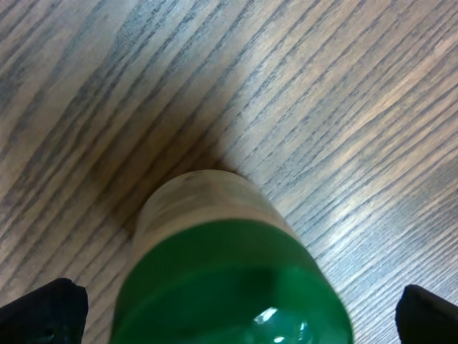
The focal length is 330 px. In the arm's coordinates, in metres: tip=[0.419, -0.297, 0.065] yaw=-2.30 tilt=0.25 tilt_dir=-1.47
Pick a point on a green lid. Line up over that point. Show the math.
Green lid: pixel (235, 294)
Spot straight below the gripper: (234, 299)
Error right in the picture ≈ -0.002 m
Error up in the picture ≈ 0.013 m
Picture right, in the arm's axes = (cos(yaw), sin(yaw)) = (cos(-2.30), sin(-2.30)) = (-0.666, -0.746)
Picture up, in the arm's axes = (-sin(yaw), cos(yaw)) = (0.746, -0.666)
Move = error right × picture right + error up × picture up = -0.002 × (-0.666, -0.746) + 0.013 × (0.746, -0.666) = (0.011, -0.007) m
New position = tip + move = (0.419, -0.297) + (0.011, -0.007) = (0.430, -0.304) m
Length of the move = √(0.011² + (-0.007)²) = 0.013 m
Lined up before moving (within 0.02 m)? 0.013 < 0.02, so yes
